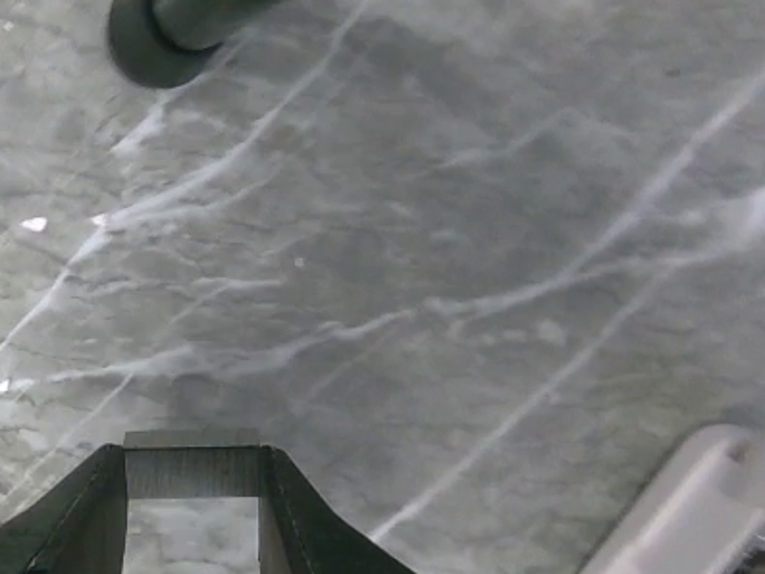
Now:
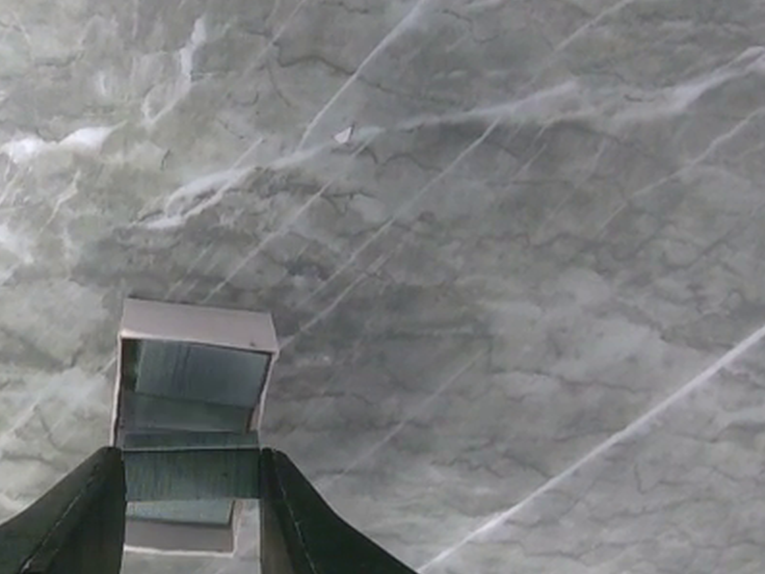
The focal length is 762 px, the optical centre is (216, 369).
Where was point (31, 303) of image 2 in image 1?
out of view
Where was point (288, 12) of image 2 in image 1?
out of view
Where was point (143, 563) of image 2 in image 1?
out of view
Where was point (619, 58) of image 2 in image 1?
[223, 329]
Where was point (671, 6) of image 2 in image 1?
[257, 293]
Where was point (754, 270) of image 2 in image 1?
[371, 479]
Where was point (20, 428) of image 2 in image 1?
out of view
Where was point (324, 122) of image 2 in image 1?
out of view
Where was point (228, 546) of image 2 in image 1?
out of view
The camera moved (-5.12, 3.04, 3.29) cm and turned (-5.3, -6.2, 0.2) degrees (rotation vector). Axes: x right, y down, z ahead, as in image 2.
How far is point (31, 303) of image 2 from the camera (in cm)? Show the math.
In image 1: out of view, so can't triangulate
Depth by eye ~ 14.9 cm
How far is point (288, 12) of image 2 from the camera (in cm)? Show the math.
In image 1: out of view, so can't triangulate
Depth by eye ~ 12.5 cm
